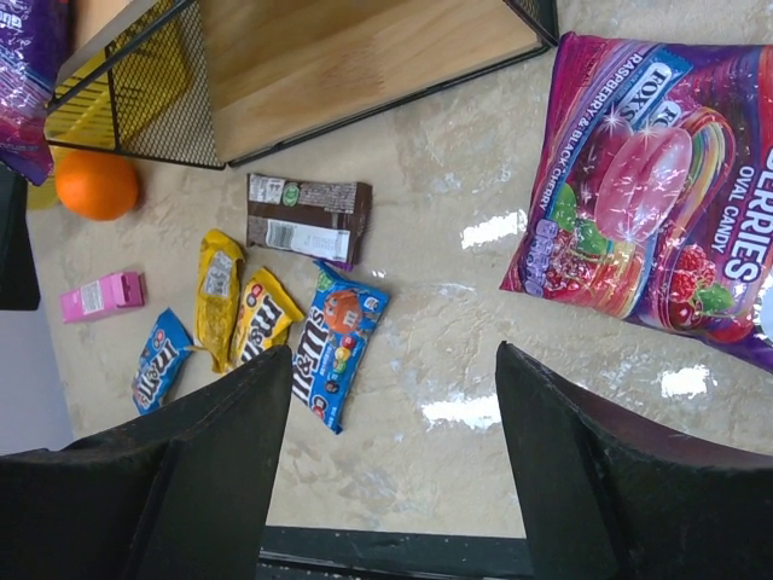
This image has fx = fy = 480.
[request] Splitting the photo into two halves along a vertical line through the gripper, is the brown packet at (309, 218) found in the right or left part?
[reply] Left
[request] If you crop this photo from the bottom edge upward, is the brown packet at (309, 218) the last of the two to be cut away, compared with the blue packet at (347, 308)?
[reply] Yes
